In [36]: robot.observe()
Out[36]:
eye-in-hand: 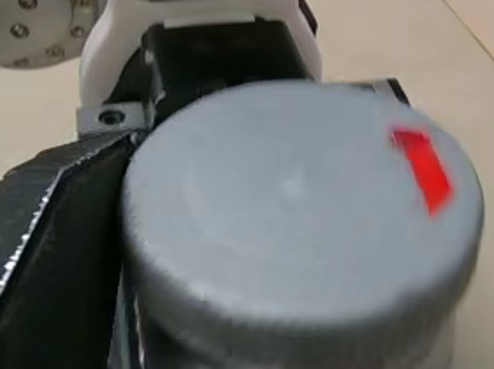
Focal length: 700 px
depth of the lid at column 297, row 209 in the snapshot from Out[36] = 85 mm
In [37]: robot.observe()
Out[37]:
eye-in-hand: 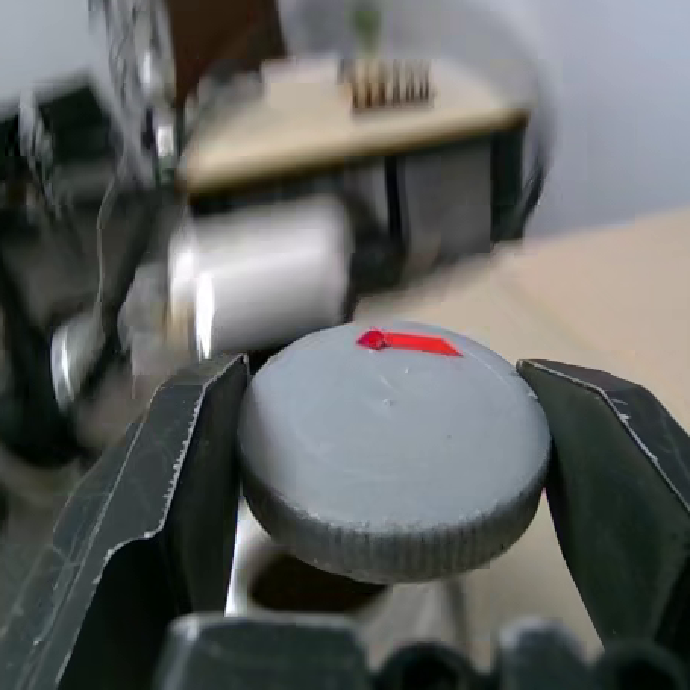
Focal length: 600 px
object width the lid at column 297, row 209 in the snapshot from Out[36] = 44 mm
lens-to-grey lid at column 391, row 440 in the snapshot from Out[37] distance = 86 mm
